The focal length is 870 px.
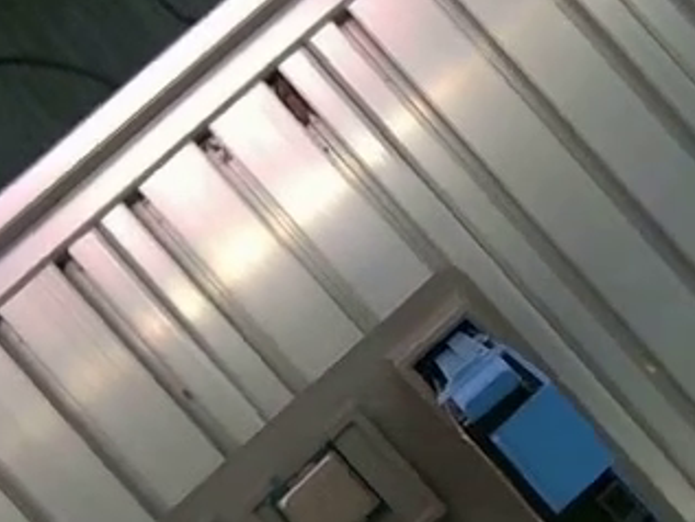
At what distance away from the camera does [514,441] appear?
0.710 feet

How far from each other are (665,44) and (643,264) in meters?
0.10

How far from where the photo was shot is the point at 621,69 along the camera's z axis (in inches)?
14.90

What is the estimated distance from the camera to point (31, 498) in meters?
0.38

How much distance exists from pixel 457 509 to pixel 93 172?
21.5 cm

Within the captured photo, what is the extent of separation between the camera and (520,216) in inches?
14.92

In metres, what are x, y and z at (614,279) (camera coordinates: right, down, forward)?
(0.117, 0.008, 0.374)

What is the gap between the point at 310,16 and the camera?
1.255 feet

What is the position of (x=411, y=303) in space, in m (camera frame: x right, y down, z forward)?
(0.027, 0.018, 0.370)

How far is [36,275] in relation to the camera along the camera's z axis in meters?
0.39

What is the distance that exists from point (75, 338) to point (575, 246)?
22.0 centimetres

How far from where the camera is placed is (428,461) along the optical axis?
1.197 feet

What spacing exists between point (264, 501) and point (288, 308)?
0.08 metres

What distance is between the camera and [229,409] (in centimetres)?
38.0

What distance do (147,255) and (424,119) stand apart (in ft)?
0.44

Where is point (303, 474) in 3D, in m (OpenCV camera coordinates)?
(-0.017, 0.088, 0.361)

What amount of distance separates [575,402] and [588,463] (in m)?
0.16

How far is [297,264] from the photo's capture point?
380 millimetres
